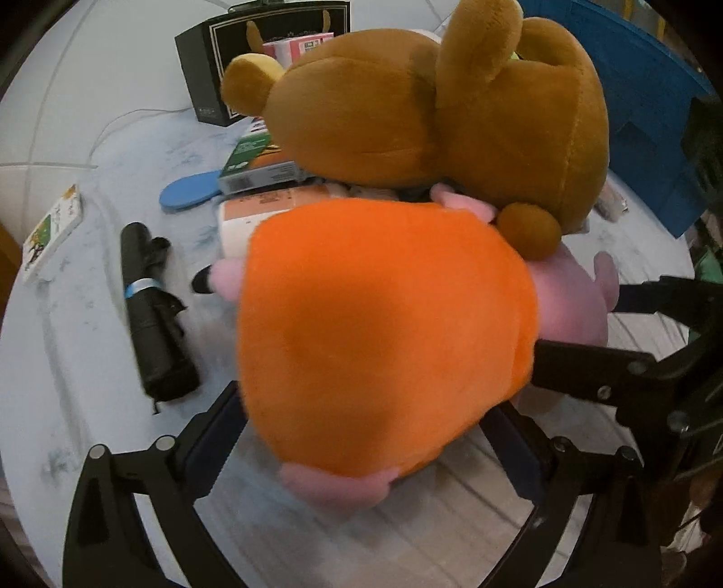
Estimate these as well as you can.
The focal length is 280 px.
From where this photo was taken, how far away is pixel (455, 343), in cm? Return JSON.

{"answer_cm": 7.0}

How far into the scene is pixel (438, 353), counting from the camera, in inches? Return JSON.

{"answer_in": 2.7}

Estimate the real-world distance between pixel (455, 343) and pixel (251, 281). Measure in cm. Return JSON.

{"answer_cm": 5.5}

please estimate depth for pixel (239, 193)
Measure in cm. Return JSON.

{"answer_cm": 21.2}

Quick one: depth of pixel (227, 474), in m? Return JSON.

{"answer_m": 0.114}

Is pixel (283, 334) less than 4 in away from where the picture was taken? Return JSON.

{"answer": true}

